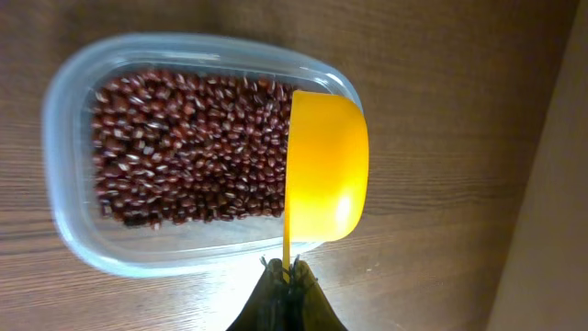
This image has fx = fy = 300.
In the end effector's own frame, reaching the scoop takes a move of 1.2 cm to the right, 2.9 cm up and 2.0 cm forward.
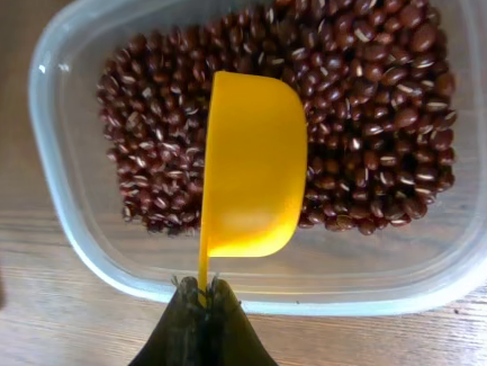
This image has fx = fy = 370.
In the end effector's own frame, reaching the scoop @ <255, 150> takes a move of 1.3 cm to the right, 3.2 cm up and 2.3 cm forward.
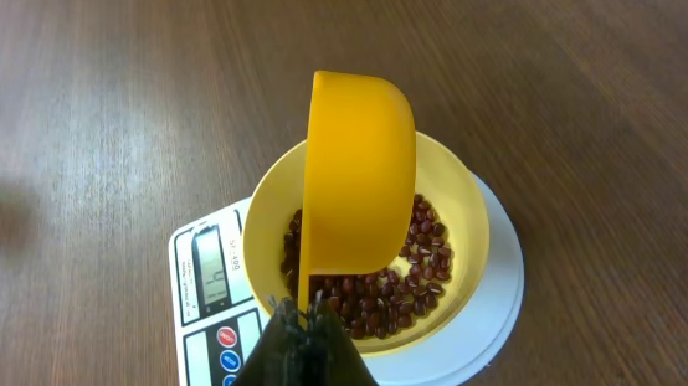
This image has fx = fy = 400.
In the end effector's own frame, reaching the scoop takes a move of 1.2 cm to the right, 2.8 cm up and 2.0 cm forward.
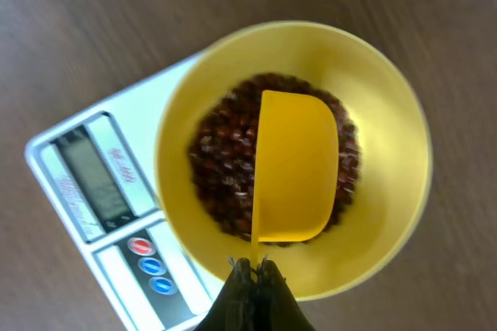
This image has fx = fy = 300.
In the end effector's own frame, reaching the small pale yellow bowl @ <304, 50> takes a move of 2.0 cm to the right, 6.2 cm up and 7.8 cm forward.
